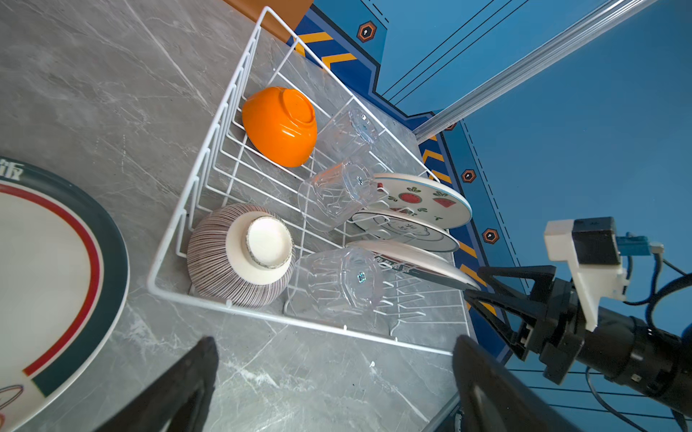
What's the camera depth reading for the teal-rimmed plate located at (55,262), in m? approx. 0.191 metres
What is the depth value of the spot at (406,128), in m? approx. 0.842 metres
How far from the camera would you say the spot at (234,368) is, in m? approx. 0.253 metres
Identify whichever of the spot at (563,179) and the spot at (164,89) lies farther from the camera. the spot at (563,179)
